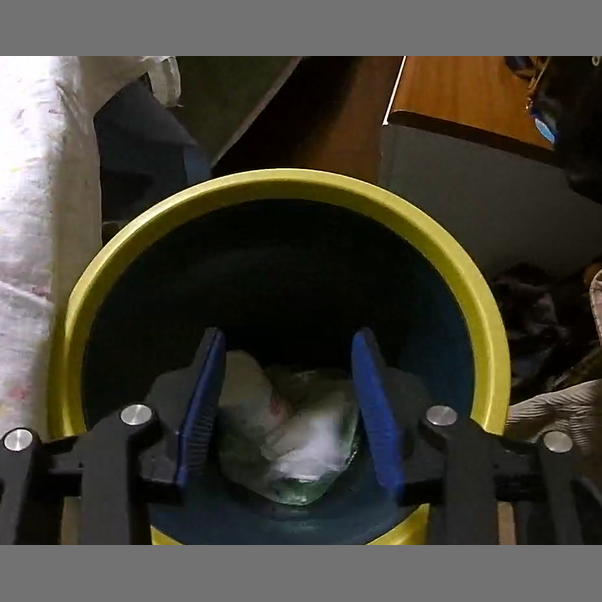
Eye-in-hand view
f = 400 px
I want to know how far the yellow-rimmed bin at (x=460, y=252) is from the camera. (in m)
0.203 m
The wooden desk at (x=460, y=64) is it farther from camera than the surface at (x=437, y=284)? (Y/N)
Y
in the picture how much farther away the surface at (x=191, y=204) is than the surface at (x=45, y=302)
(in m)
0.061 m
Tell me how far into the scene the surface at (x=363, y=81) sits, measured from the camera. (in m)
1.515 m
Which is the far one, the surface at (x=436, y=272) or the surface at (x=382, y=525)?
the surface at (x=436, y=272)
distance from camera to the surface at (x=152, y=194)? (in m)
0.522 m
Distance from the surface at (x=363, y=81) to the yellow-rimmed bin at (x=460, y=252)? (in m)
1.608 m
